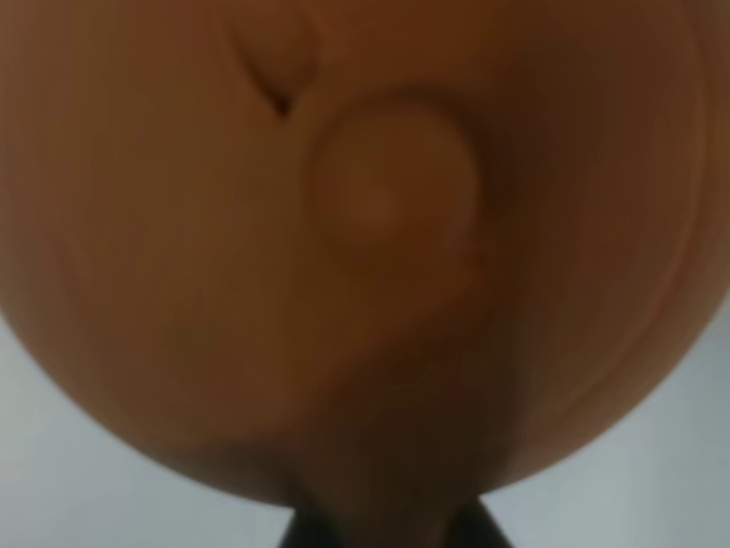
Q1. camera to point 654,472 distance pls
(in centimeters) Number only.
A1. 23.9

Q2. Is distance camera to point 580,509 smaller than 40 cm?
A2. yes

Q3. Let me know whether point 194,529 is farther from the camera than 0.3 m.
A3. no

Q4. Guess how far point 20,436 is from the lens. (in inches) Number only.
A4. 8.3

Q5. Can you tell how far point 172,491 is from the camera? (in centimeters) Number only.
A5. 22.2

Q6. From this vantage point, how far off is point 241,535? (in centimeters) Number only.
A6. 22.9

